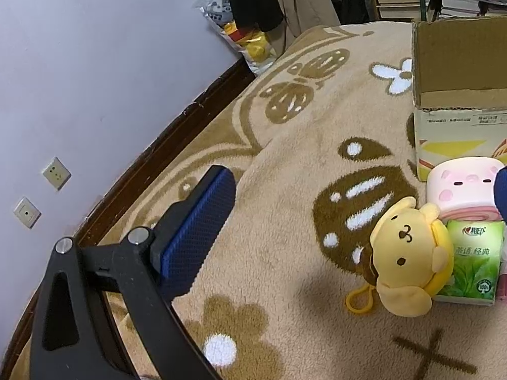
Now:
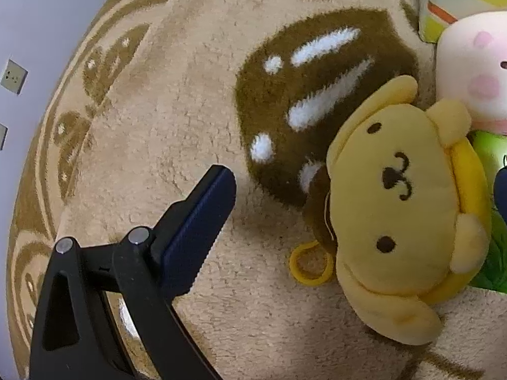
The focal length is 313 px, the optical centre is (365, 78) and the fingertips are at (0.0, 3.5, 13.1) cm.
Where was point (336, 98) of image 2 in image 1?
[373, 213]
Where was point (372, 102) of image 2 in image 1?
[392, 209]
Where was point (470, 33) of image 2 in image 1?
[440, 172]
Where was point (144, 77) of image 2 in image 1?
[243, 201]
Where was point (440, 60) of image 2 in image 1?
[428, 189]
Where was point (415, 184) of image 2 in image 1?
[413, 236]
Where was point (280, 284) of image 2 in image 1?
[338, 317]
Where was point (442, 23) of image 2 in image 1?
[427, 169]
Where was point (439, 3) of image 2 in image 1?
[424, 160]
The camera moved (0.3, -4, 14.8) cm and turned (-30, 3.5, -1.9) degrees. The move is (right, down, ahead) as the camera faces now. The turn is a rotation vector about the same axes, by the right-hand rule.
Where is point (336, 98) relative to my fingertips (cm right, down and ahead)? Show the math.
In image 1: (373, 213)
Lens distortion: too large to triangulate
Depth by eye ~ 17.4 cm
Right of the camera = (x - centre x) * depth / focal length = (336 - 365) * 17.4 / 313 = -1.6 cm
Down from the camera = (y - centre y) * depth / focal length = (98 - 78) * 17.4 / 313 = 1.1 cm
From the fingertips = (right, down, depth) - fingertips = (-1.6, 1.1, 17.4) - (0.0, 3.5, 13.1) = (-1.6, -2.4, 4.3) cm
Would closing now pinch that exact spot? no
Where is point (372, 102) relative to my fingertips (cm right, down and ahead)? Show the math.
In image 1: (392, 209)
Lens distortion: too large to triangulate
Depth by eye ~ 13.8 cm
Right of the camera = (x - centre x) * depth / focal length = (372 - 365) * 13.8 / 313 = 0.3 cm
Down from the camera = (y - centre y) * depth / focal length = (102 - 78) * 13.8 / 313 = 1.1 cm
From the fingertips = (right, down, depth) - fingertips = (0.3, 1.1, 13.8) - (0.0, 3.5, 13.1) = (0.3, -2.4, 0.7) cm
Would closing now pinch that exact spot? no
